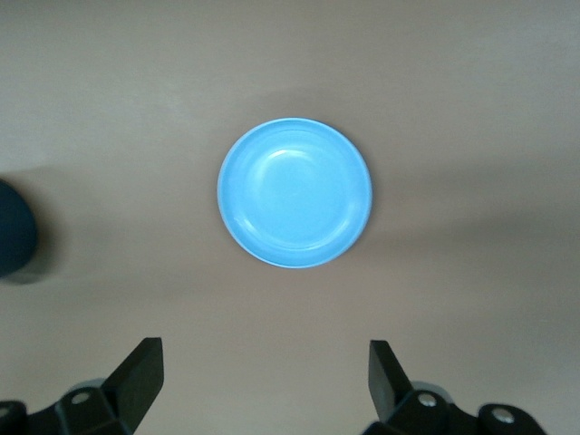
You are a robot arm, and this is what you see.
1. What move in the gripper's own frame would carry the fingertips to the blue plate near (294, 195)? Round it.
In gripper coordinates, the offset from the fingertips to the blue plate near (294, 195) is 2 cm to the right, 6 cm up and 31 cm forward.
